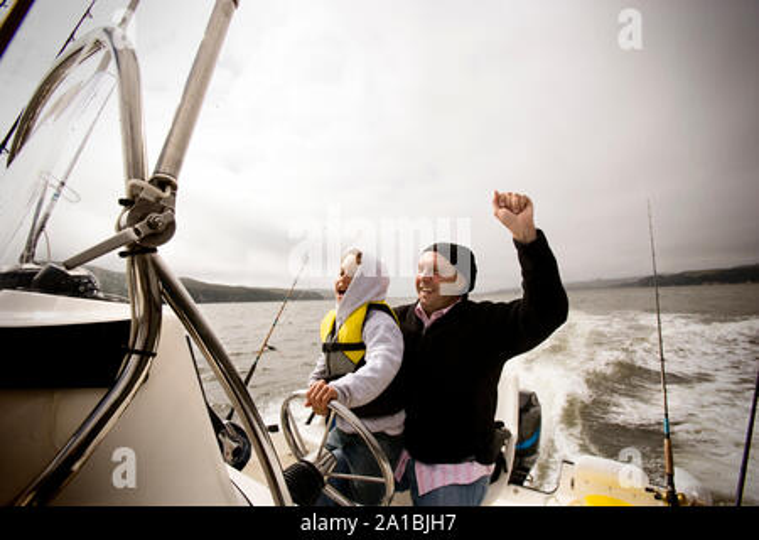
Input: I'd like the distance from the camera to the surface at (530, 299). Use meters. A rough figure will do. Format: JSON
Output: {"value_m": 1.3}
Input: How much further from the lens than the man in black jacket at (469, 356) is the outboard motor at (527, 437)? Use meters. A rough figure will do. Format: JSON
Output: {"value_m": 1.0}
Input: Looking at this photo, is the pink collared shirt at (444, 468) or the surface at (56, 348) farther from where the picture was taken? Format: JSON
Output: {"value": "pink collared shirt at (444, 468)"}
Input: How much distance separates the camera from the surface at (434, 367)? Use meters. A rough figure will do. Format: JSON
Output: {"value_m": 1.5}
Input: Depth to the surface at (142, 449), please. Use meters. A rough figure will do. Format: JSON
Output: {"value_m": 0.8}
Input: How far is it from the outboard motor at (527, 437) over to the man in black jacket at (469, 356)? Use meters. A rough figure will do. Format: JSON
Output: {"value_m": 1.4}
